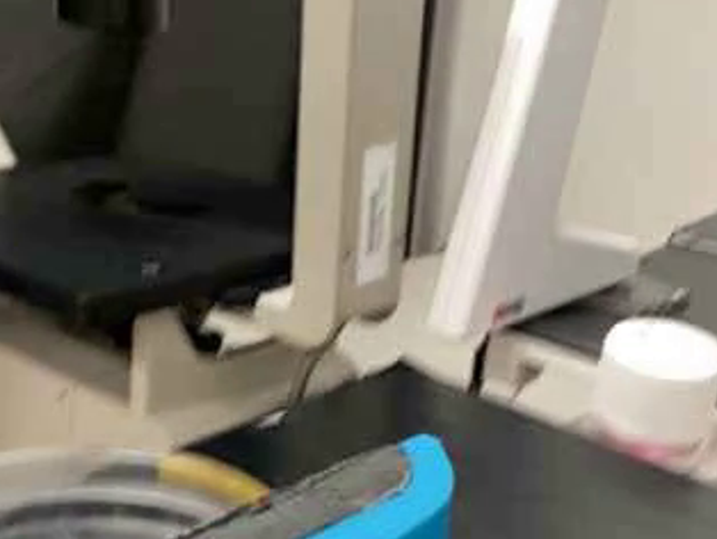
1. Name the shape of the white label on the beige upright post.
A tall rectangle
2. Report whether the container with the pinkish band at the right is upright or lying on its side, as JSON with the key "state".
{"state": "upright"}
3. Please compare the spot at [562, 352] and the spot at [540, 446] and say which is nearer to the camera. Answer in a sentence.
The spot at [540, 446] is in front.
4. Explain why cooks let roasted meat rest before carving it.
Resting helps the meat hold on to its juices, so less runs out when it is cut.
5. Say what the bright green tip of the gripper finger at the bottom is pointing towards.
The tip is blue, not green.
6. Which of these two is further from the camera: the spot at [69, 213], the spot at [393, 21]? Tell me briefly.
The spot at [69, 213], I'd say.
7. which is nearer, the spot at [498, 419] or the spot at [537, 524]
Tell me briefly.
The spot at [537, 524].
8. What's the z-distance of the white-capped bottle @ [663, 375] from the camera, in inches? Tell me briefly.
Somewhere near 13 in.
